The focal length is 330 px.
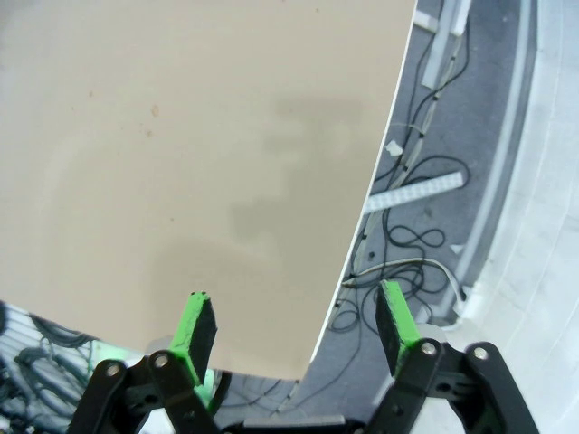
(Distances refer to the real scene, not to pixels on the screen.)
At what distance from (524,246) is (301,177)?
1318mm

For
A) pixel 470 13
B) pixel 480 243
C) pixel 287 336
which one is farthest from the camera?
pixel 480 243

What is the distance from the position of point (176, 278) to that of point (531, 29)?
70.02 inches

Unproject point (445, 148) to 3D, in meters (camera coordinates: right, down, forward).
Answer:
(0.666, -0.320, 1.274)

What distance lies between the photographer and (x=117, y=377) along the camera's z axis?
8.7cm

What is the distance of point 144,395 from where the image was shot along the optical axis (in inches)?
3.56

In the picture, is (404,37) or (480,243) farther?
(480,243)

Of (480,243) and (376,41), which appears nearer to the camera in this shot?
(376,41)

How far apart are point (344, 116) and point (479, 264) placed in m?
1.48

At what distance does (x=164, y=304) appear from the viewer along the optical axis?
357 mm

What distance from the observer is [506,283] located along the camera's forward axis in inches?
48.76

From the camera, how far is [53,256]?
1.065ft

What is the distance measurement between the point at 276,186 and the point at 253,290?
12.1cm

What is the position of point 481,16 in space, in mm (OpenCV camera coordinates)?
(863, -931, 1083)

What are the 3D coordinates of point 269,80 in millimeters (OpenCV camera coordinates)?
(-20, -136, 291)

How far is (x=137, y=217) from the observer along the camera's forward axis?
32.1 centimetres

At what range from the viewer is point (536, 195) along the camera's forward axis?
1131 mm

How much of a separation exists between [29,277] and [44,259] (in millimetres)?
46

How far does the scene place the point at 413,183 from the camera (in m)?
1.31

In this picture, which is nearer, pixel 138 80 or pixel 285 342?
pixel 138 80

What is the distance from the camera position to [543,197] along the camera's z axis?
3.558 ft

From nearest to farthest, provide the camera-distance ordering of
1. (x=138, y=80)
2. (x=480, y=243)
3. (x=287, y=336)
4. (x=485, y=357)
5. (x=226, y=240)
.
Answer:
(x=485, y=357), (x=138, y=80), (x=226, y=240), (x=287, y=336), (x=480, y=243)

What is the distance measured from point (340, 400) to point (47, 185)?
173.3 centimetres
